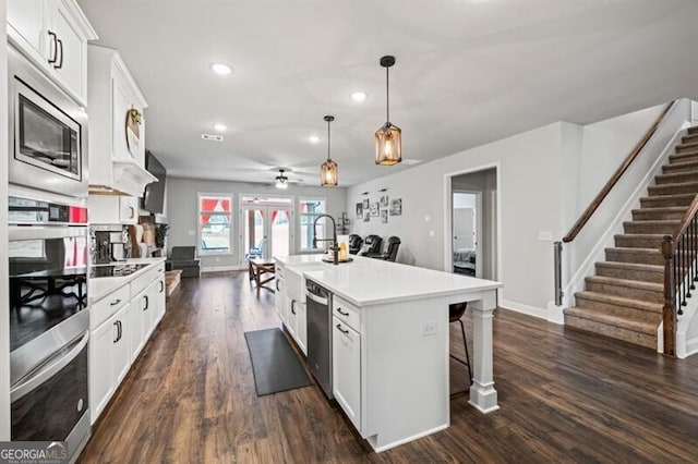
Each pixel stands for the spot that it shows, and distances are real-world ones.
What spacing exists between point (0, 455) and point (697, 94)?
5529 mm

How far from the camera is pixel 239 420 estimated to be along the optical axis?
1966 millimetres

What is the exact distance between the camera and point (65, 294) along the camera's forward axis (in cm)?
143

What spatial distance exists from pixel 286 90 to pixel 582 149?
3807 millimetres

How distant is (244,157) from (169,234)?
3.85m

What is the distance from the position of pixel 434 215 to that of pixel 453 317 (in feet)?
13.1

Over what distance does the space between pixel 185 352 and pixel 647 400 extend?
3.80 meters

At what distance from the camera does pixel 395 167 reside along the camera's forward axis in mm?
6805

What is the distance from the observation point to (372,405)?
166cm

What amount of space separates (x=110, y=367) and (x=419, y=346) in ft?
6.74

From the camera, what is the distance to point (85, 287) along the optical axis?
159cm

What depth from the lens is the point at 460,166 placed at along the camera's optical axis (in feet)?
17.5

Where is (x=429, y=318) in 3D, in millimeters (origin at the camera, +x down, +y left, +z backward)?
(515, -476, -1817)

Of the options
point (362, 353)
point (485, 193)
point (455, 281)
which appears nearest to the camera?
point (362, 353)

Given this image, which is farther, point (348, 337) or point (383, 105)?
point (383, 105)

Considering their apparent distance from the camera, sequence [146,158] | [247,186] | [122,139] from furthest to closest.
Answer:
[247,186] > [146,158] > [122,139]

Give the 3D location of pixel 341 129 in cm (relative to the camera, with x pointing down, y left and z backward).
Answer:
(-139, 10, -414)

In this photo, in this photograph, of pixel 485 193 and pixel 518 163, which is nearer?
pixel 518 163

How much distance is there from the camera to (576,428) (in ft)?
6.05

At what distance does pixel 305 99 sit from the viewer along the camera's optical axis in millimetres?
3188

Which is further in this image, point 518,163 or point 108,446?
point 518,163

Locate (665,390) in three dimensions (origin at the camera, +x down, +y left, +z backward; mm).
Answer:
(1158, -2312, -2232)

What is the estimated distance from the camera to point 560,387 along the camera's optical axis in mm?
2309
